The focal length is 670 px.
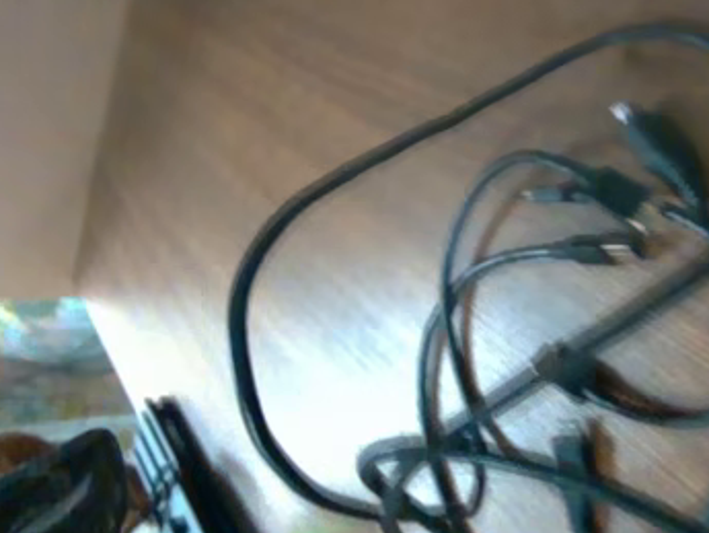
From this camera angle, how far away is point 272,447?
1.593 feet

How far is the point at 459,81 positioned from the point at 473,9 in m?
0.038

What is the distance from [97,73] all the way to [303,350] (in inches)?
21.76

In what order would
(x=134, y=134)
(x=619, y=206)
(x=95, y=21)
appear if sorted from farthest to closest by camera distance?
1. (x=95, y=21)
2. (x=134, y=134)
3. (x=619, y=206)

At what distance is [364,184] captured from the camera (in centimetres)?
40.8

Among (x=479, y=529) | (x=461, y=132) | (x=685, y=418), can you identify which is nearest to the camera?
(x=685, y=418)

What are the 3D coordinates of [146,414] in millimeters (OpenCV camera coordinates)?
(-181, 131, 637)

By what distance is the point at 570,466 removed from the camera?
0.902 feet

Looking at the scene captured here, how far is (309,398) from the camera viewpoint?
449 mm

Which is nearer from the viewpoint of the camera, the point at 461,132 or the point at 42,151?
the point at 461,132

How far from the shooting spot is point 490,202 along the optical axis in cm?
32.2

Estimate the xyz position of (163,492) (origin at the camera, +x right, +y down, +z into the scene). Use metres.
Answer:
(-0.149, 0.180, 0.572)

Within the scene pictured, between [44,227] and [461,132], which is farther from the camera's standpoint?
[44,227]

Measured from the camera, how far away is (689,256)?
0.770 feet

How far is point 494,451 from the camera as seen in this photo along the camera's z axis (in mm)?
313

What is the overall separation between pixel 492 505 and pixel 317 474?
15.3cm

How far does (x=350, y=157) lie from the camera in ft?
1.385

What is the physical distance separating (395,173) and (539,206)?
110 millimetres

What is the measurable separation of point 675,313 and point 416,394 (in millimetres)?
156

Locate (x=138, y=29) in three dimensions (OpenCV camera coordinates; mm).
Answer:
(-237, -265, 778)

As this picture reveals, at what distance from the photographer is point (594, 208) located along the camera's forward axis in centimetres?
27.0

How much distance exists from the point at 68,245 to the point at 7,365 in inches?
77.00

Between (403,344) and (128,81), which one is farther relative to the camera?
(128,81)
